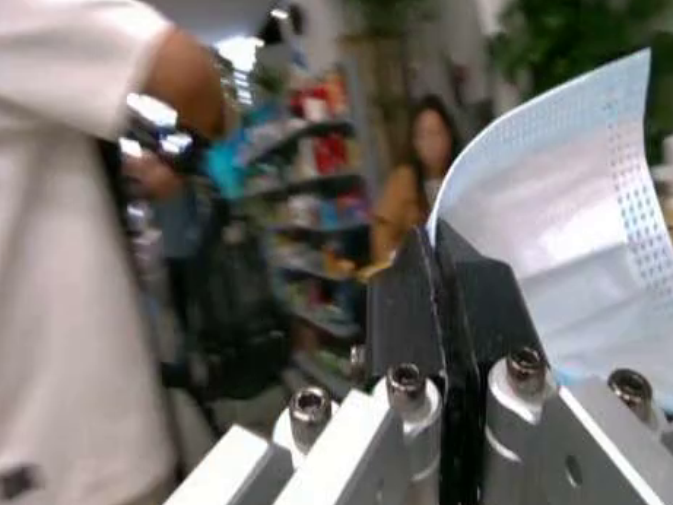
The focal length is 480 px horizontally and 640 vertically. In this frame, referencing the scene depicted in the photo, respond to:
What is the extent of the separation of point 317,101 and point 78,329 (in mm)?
2156

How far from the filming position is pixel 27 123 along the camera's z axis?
2.139ft

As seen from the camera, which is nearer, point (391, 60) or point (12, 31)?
point (12, 31)

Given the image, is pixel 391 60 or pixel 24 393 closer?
pixel 24 393

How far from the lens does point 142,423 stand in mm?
724

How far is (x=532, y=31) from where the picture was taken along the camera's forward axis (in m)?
2.36

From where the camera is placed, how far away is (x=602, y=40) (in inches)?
84.66

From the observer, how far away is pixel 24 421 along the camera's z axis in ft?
2.21

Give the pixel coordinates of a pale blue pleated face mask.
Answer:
(581,207)

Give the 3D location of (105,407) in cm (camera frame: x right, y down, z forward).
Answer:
(-32.3, 16.5, 70.1)

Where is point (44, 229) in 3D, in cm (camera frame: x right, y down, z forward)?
(-39.7, -2.4, 68.4)

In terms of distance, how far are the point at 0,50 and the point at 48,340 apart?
0.936ft

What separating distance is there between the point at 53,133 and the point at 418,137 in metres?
1.56

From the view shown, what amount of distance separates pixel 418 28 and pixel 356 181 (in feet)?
4.35

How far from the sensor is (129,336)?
2.396 ft

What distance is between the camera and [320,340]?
3145 millimetres

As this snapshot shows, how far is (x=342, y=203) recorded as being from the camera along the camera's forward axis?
2.77 metres

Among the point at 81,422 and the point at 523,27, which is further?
the point at 523,27
